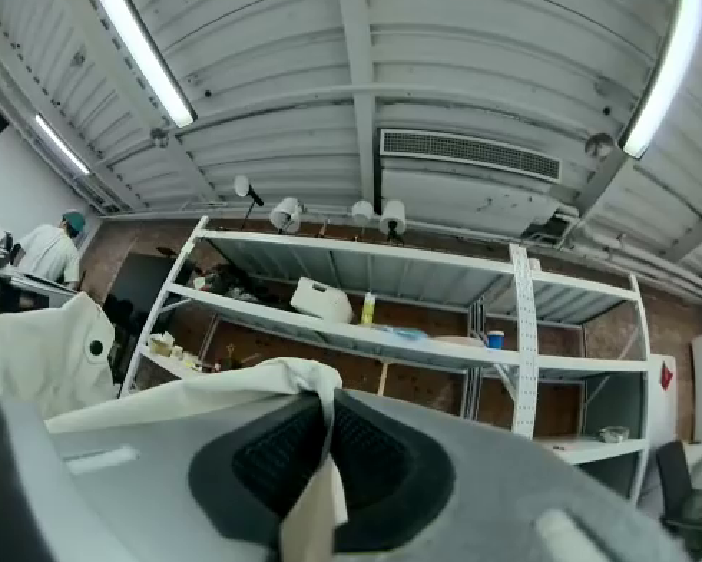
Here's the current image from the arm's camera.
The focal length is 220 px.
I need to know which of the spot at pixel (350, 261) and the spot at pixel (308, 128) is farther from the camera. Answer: The spot at pixel (308, 128)
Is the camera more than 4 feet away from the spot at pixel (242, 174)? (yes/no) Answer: Yes
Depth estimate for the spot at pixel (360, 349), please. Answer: 4.4 feet
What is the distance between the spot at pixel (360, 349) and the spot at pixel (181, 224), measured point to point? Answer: 8.9 feet
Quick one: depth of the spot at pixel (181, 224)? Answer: 7.5 feet
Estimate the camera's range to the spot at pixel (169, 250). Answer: 5.1 feet
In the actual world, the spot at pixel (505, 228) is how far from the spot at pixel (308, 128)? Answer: 5.8 feet
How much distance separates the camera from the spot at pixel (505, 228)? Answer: 5.1 feet
